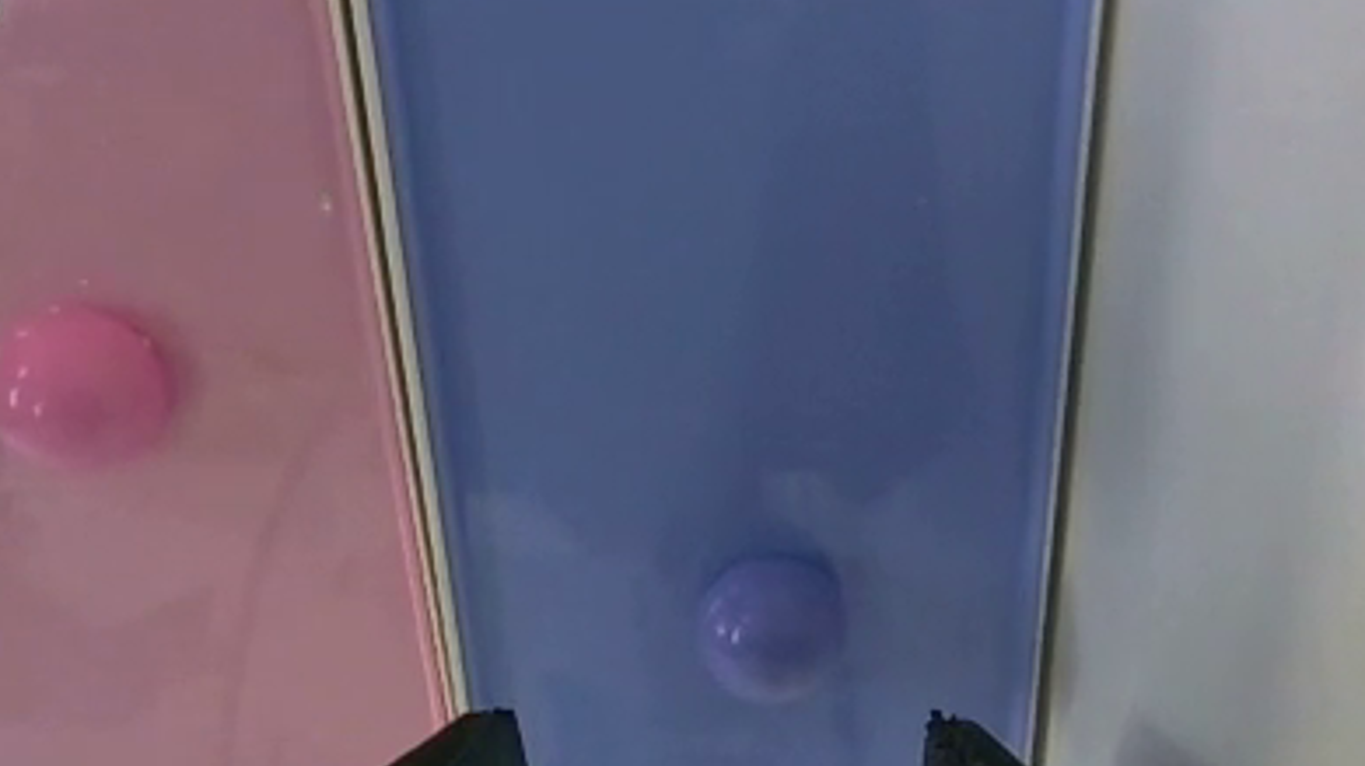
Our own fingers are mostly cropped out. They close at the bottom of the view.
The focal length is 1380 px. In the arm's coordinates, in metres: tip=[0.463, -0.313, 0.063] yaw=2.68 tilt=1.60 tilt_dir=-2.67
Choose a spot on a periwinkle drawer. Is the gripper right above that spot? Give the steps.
Periwinkle drawer: at (733, 5)
Where the gripper would land: (1114, 758)
Offset right in the picture ≈ 0.077 m (as if seen from straight overhead; perspective puts the point's pixel left of the landing spot)
Offset up in the picture ≈ 0.007 m
Picture right, in the arm's axes = (cos(yaw), sin(yaw)) = (cos(2.68), sin(2.68)) = (-0.895, 0.445)
Picture up, in the arm's axes = (-sin(yaw), cos(yaw)) = (-0.445, -0.895)
Move = offset right × picture right + offset up × picture up = 0.077 × (-0.895, 0.445) + 0.007 × (-0.445, -0.895) = (-0.072, 0.028) m
Goal = tip + move = (0.463, -0.313) + (-0.072, 0.028) = (0.391, -0.285) m
Length of the move = √((-0.072)² + 0.028²) = 0.077 m
Lined up (within 0.02 m)? 0.077 ≥ 0.02, so no
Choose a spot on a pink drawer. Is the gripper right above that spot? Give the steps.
Pink drawer: at (1, 190)
Where the gripper would land: (1114, 758)
Offset right in the picture ≈ 0.056 m (as if seen from straight overhead; perspective puts the point's pixel left of the landing spot)
Offset up in the picture ≈ 0.012 m
Picture right, in the arm's axes = (cos(yaw), sin(yaw)) = (cos(2.68), sin(2.68)) = (-0.895, 0.445)
Picture up, in the arm's axes = (-sin(yaw), cos(yaw)) = (-0.445, -0.895)
Move = offset right × picture right + offset up × picture up = 0.056 × (-0.895, 0.445) + 0.012 × (-0.445, -0.895) = (-0.055, 0.014) m
Goal = tip + move = (0.463, -0.313) + (-0.055, 0.014) = (0.408, -0.299) m
Length of the move = √((-0.055)² + 0.014²) = 0.057 m
Lined up (within 0.02 m)? 0.057 ≥ 0.02, so no
